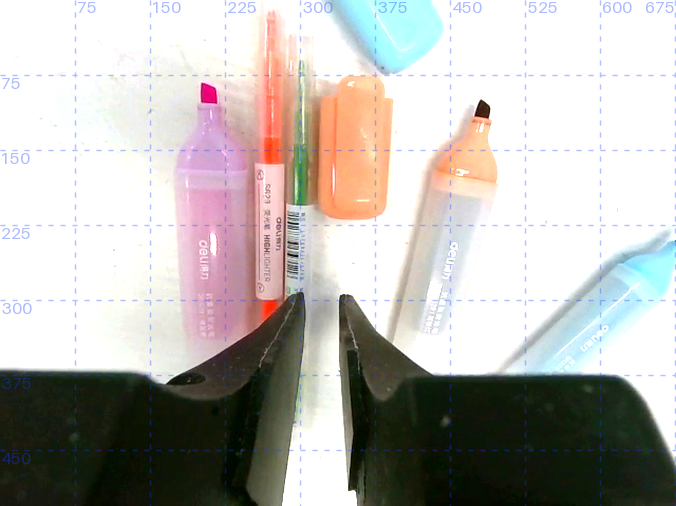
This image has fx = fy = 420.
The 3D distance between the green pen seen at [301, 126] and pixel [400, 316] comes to 3.1 inches.
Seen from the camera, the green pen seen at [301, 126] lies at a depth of 5.4 inches.
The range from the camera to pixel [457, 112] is 5.7 inches.
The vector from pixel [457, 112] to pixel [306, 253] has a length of 2.9 inches.
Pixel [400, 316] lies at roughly 6.4 inches from the camera.
